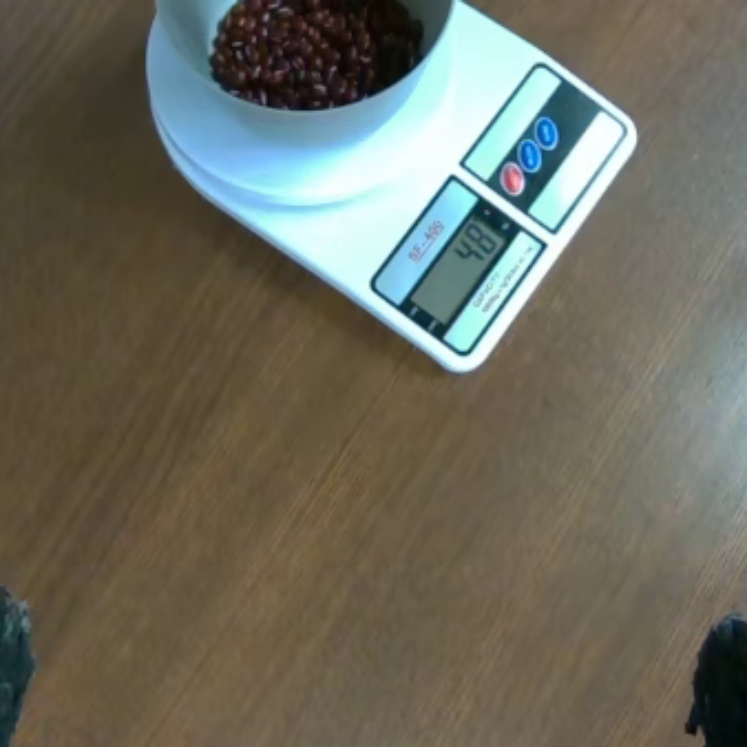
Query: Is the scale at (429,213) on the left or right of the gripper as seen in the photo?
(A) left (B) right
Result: (B)
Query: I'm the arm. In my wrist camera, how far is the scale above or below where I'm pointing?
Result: up: 0.3 cm
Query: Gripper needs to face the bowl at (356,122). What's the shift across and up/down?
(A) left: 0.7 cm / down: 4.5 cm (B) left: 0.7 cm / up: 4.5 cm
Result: (B)
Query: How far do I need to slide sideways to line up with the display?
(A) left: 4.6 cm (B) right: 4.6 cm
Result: (B)
